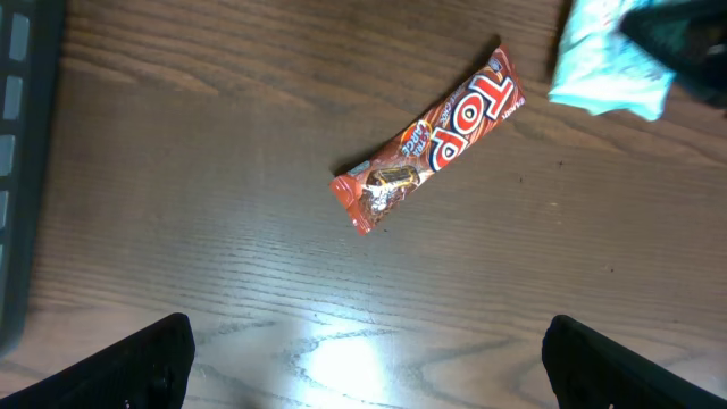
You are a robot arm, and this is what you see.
**What's the range from the camera to pixel (374, 228)?
1: 0.19 m
2: 0.31 m
3: 0.07 m
4: 0.11 m**
2

**Pixel (253, 269) closer than 0.24 m to the lens?
1: No
2: Yes**
1

**If I'm looking through this camera, how far away is pixel (557, 328)?
1: 0.09 m
2: 0.14 m**
1

**How far does the camera sit from pixel (553, 49)?
1: 0.19 m
2: 0.31 m**
2

